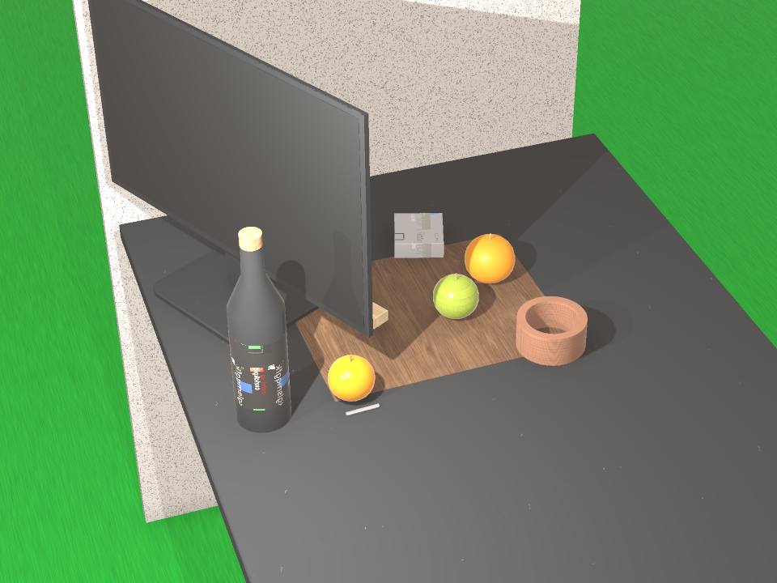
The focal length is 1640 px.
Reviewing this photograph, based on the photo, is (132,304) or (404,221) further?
(132,304)

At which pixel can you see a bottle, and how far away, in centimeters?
(258, 342), 212.2 centimeters

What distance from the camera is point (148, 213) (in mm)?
2756

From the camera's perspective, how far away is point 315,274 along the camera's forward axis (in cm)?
227.4

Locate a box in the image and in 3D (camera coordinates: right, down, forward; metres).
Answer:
[418, 235], at (0.047, -0.087, 2.536)

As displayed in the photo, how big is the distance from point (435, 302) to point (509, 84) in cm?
60.4

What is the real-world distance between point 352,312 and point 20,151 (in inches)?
87.48

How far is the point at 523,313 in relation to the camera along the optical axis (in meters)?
2.340

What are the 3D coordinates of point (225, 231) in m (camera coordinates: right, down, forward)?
(-0.238, -0.087, 2.393)

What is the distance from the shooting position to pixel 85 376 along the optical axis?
3.510 meters

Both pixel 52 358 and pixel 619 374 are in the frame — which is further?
pixel 52 358

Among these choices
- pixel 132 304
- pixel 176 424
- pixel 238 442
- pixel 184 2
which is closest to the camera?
pixel 238 442

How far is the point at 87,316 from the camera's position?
3680 mm

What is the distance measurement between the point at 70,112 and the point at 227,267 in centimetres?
209.0

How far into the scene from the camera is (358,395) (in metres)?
2.236

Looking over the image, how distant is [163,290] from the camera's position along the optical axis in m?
2.458

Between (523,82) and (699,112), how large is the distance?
162.8cm

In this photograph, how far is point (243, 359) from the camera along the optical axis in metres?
2.144

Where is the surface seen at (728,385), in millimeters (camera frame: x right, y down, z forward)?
(474, 130, 2284)
